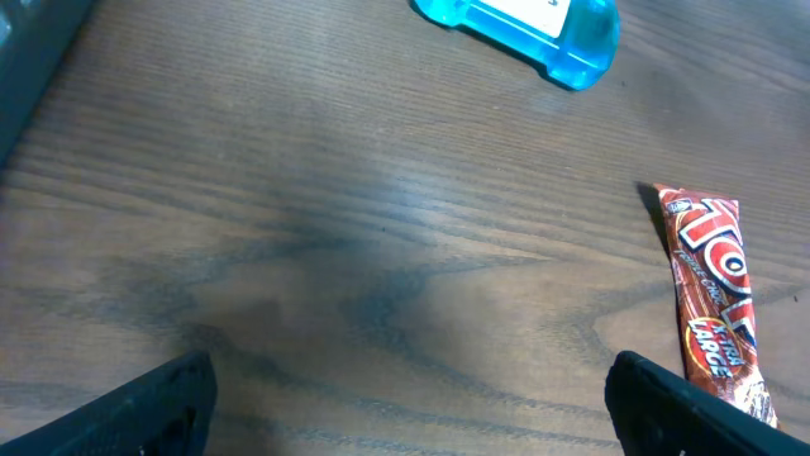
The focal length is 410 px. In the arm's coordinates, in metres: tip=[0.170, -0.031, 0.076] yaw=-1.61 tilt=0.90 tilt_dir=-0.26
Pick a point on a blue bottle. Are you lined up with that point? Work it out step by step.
Blue bottle: at (561, 32)
Going straight down, the gripper lands at: (348, 390)
Gap right in the picture ≈ 0.110 m
Gap up in the picture ≈ 0.204 m
Picture right, in the arm's axes = (cos(yaw), sin(yaw)) = (cos(-1.61), sin(-1.61)) = (-0.039, -0.999)
Picture up, in the arm's axes = (-sin(yaw), cos(yaw)) = (0.999, -0.039)
Move = gap right × picture right + gap up × picture up = 0.110 × (-0.039, -0.999) + 0.204 × (0.999, -0.039) = (0.200, -0.118) m
New position = tip + move = (0.170, -0.031) + (0.200, -0.118) = (0.370, -0.149) m
Length of the move = √(0.200² + (-0.118)²) = 0.232 m
Lined up (within 0.02 m)? 0.232 ≥ 0.02, so no
